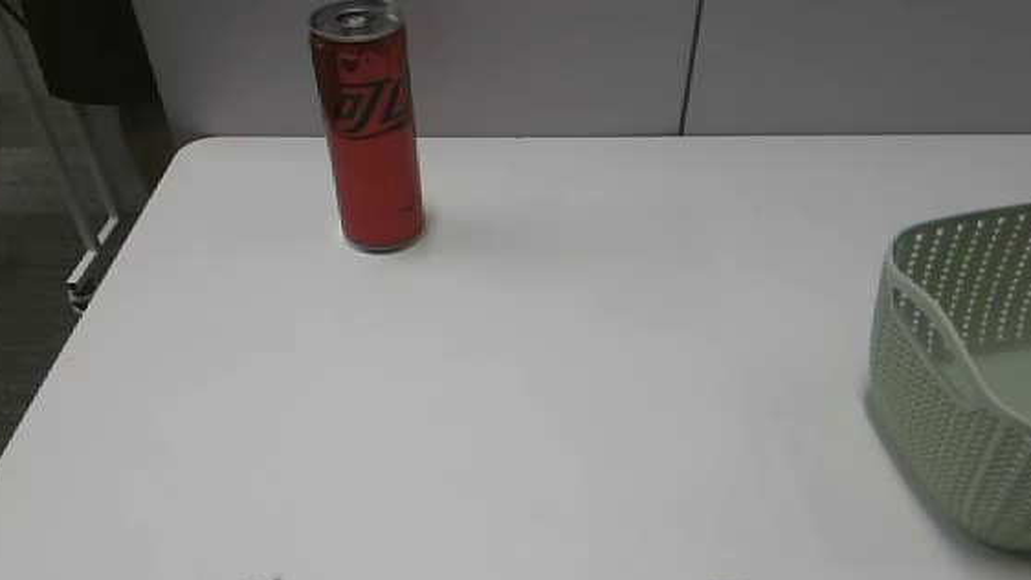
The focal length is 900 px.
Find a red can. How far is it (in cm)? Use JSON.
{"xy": [371, 125], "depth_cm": 54.5}
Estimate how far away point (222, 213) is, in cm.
63.9
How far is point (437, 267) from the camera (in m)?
0.59
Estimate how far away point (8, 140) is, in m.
2.10
